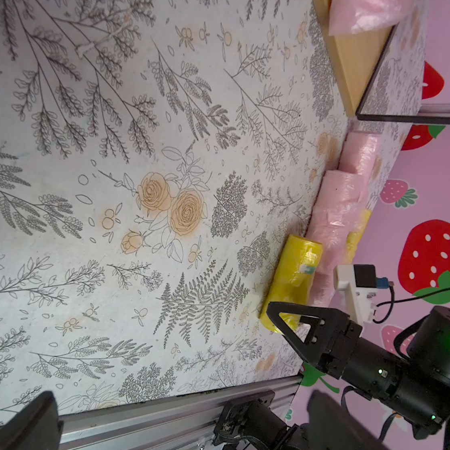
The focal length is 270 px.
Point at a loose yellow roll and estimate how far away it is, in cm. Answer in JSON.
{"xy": [292, 282], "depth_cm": 37.4}
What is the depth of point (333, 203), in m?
0.383
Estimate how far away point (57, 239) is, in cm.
16.4
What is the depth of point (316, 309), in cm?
33.1
